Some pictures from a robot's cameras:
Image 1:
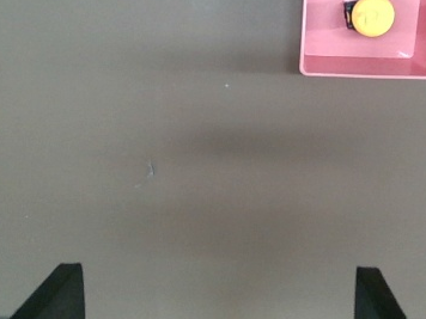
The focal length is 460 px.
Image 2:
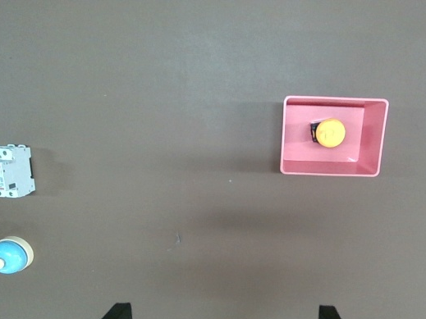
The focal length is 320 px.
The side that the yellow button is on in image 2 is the right.
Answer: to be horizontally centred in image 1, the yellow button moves left.
